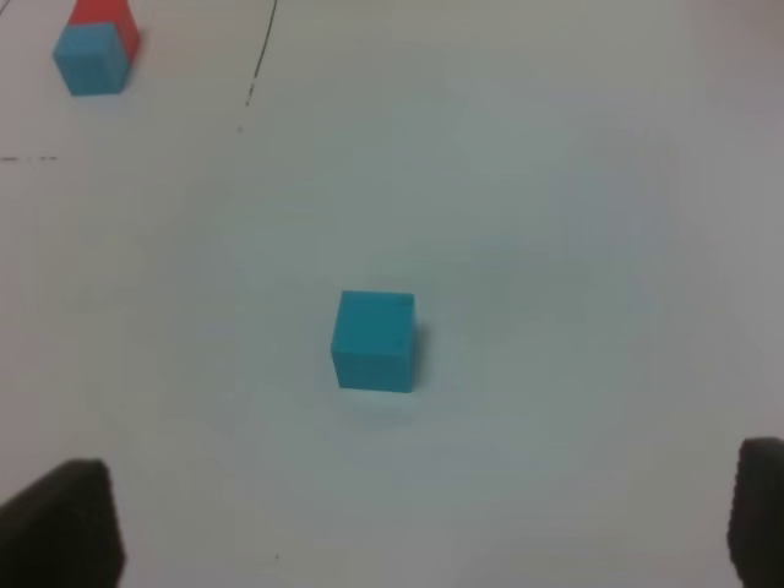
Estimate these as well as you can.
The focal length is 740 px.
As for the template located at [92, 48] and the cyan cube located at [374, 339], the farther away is the template.
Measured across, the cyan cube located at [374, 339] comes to 4 centimetres.
